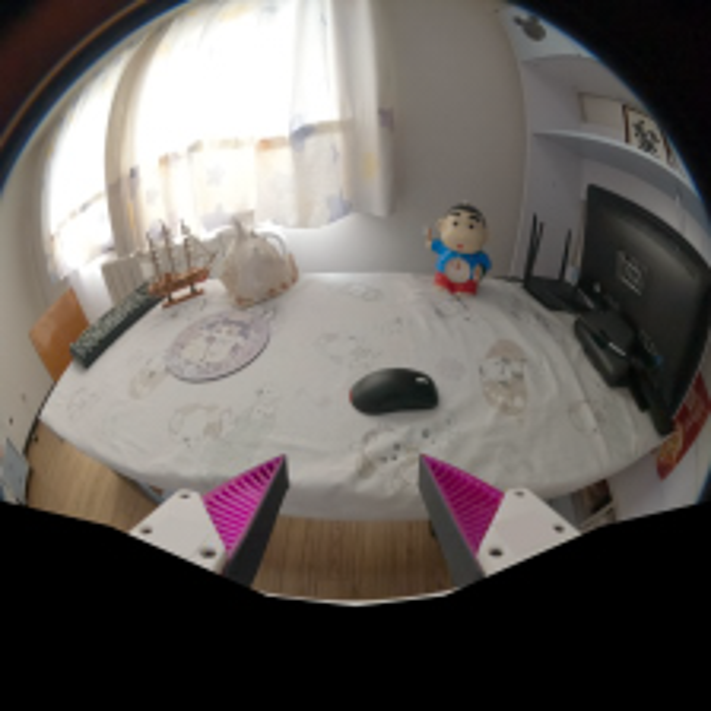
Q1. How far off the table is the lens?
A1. 30.8 cm

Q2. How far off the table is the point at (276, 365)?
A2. 0.0 cm

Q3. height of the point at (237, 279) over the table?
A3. 6.1 cm

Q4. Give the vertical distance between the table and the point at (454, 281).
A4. 3.3 cm

